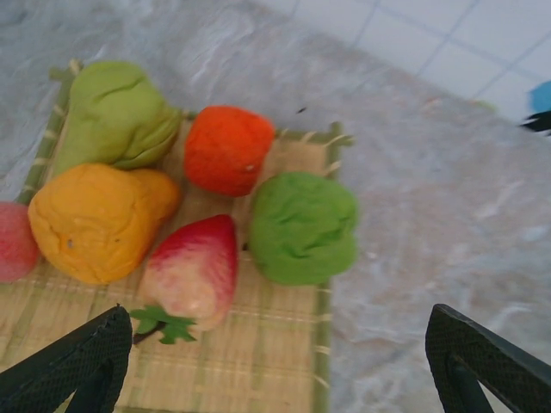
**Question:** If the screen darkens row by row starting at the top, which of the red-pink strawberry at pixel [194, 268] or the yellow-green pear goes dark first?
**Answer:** the yellow-green pear

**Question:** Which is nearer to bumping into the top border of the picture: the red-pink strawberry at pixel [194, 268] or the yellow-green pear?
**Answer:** the yellow-green pear

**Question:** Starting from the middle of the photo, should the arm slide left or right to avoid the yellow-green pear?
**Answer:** right

